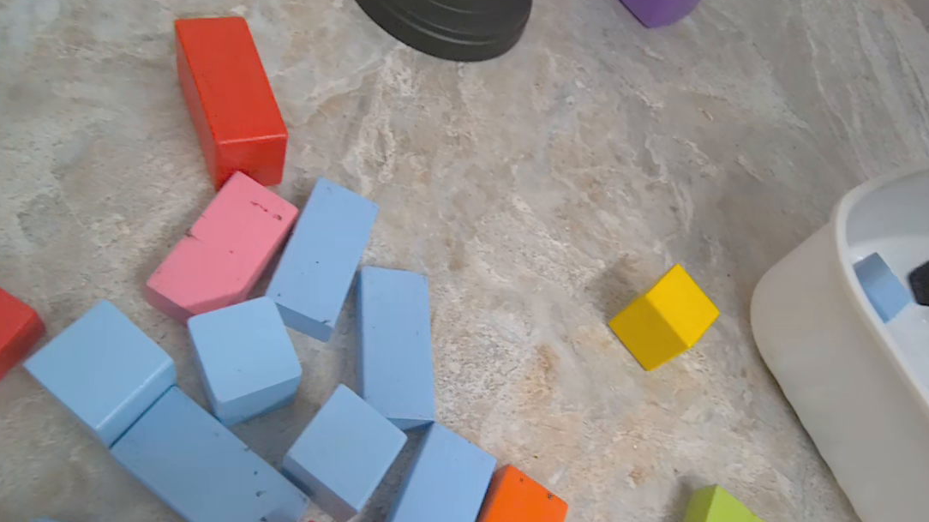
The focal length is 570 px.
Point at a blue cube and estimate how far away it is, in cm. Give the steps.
Position in the image: (344, 449)
Opposite edges: (307, 426), (379, 483)
Size in the image = sqrt((379 - 307)^2 + (483 - 426)^2) = 92 px
True size ≈ 2.8 cm
Distance from the camera = focal length * true size / size in the image = 570 * 2.8 / 92 = 17.3 cm
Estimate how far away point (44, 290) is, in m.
0.20
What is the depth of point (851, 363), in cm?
24.9
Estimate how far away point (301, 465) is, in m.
0.18
